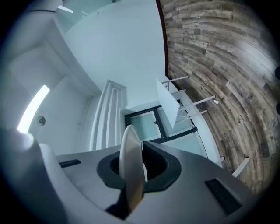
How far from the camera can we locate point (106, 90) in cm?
176.9

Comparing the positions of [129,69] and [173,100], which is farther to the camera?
[129,69]

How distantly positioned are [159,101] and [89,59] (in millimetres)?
2134

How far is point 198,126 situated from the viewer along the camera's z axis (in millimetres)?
1199

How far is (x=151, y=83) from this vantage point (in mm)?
1978

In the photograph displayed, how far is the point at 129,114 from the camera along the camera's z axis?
1869 mm

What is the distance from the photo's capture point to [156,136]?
1.471 metres

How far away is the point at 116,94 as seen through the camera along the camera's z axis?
2.092 meters

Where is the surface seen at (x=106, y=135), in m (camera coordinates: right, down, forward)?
(-0.709, 0.527, 1.241)

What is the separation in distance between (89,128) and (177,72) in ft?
9.183

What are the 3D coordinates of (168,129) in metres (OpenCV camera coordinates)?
(0.678, 0.440, 1.494)

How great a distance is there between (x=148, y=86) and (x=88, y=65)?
1.833m

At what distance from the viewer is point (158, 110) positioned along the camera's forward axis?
1805mm

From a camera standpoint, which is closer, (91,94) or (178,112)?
(178,112)

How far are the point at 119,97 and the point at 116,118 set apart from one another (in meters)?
0.751

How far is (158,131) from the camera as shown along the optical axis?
1.513 m
